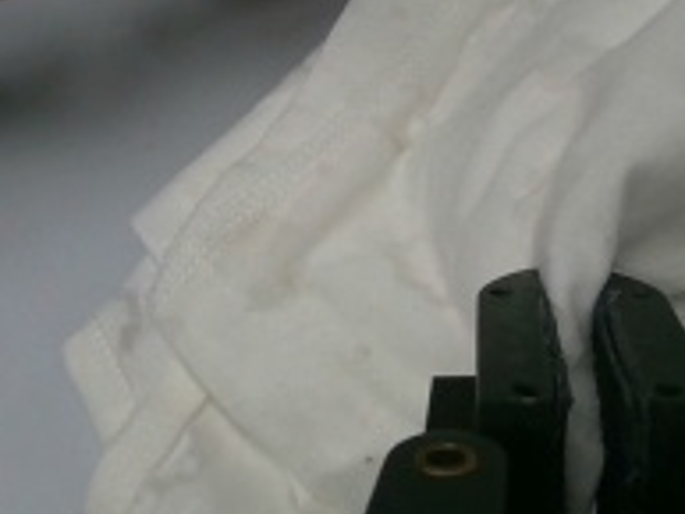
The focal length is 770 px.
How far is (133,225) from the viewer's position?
19.5 cm

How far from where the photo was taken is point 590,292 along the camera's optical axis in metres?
0.090

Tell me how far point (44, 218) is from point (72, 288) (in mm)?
27

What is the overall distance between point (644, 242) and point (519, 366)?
0.032m

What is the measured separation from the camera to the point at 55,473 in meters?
0.169

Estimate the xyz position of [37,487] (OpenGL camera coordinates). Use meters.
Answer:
(-0.060, -0.047, -0.170)

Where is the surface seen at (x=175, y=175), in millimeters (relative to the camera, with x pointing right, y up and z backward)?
(-39, 20, -202)

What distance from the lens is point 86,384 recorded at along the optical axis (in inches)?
6.89

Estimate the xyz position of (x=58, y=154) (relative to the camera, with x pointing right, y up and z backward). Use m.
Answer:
(-0.073, 0.027, -0.223)

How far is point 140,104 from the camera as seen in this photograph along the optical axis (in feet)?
0.729

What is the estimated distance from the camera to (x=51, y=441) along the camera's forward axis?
17.4 cm

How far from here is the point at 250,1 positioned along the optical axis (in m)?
0.229

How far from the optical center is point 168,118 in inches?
8.44

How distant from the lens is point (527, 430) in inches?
2.79

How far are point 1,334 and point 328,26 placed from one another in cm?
11.0
